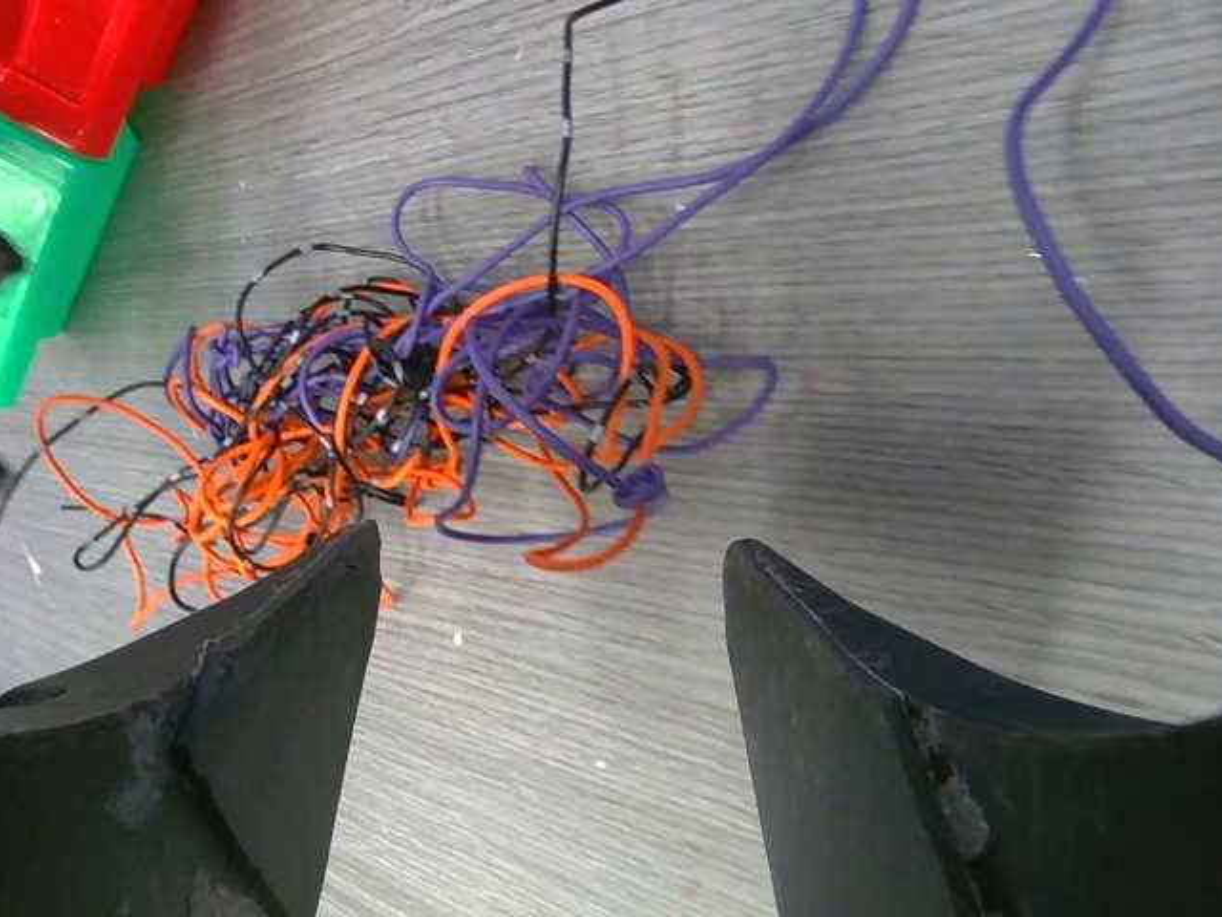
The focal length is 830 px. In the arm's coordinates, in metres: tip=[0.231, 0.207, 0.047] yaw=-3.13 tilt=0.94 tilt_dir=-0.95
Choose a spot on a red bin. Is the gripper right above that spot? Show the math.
Red bin: pixel (50, 58)
Going straight down, the gripper lands at: (640, 524)
Error right in the picture ≈ -0.156 m
Error up in the picture ≈ 0.111 m
Picture right, in the arm's axes = (cos(yaw), sin(yaw)) = (cos(-3.13), sin(-3.13)) = (-1.000, -0.012)
Picture up, in the arm's axes = (-sin(yaw), cos(yaw)) = (0.012, -1.000)
Move = error right × picture right + error up × picture up = -0.156 × (-1.000, -0.012) + 0.111 × (0.012, -1.000) = (0.157, -0.109) m
Target = tip + move = (0.231, 0.207) + (0.157, -0.109) = (0.388, 0.098) m
Distance to move = √(0.157² + (-0.109)²) = 0.191 m
Lined up (within 0.02 m)? 0.191 ≥ 0.02, so no
